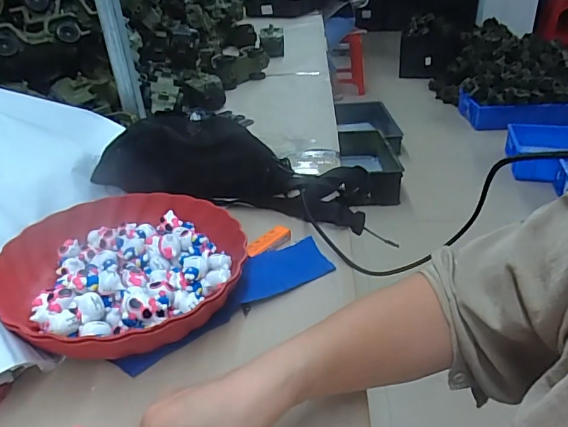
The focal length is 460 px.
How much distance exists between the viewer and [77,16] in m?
0.963

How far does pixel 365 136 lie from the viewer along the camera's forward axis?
2499mm

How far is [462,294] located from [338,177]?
341 mm

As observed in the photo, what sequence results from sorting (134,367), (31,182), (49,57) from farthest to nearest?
(49,57)
(31,182)
(134,367)

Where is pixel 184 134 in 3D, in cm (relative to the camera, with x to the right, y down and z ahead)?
(-13.6, -10.8, 63.4)

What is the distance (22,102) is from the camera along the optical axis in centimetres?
74.7

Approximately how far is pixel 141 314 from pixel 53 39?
2.412 ft

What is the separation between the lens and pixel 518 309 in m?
0.314

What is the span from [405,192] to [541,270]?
79.82 inches

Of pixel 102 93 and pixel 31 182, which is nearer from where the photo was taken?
pixel 31 182

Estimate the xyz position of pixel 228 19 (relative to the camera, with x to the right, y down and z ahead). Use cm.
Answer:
(-19.8, -69.5, 165.6)

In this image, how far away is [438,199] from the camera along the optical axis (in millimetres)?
2208

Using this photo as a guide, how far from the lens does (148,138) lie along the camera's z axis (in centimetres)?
62.1

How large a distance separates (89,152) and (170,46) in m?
0.525

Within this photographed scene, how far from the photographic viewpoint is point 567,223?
0.294 meters

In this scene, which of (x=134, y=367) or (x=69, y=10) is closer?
(x=134, y=367)

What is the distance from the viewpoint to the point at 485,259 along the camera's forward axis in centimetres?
36.0

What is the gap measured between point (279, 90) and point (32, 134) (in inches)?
26.38

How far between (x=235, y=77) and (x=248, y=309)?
939mm

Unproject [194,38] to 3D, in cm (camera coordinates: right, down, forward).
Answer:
(-21.6, -42.1, 111.2)

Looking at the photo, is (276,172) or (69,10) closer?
(276,172)

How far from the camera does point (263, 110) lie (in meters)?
1.045

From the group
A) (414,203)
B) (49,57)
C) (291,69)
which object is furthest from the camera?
(414,203)
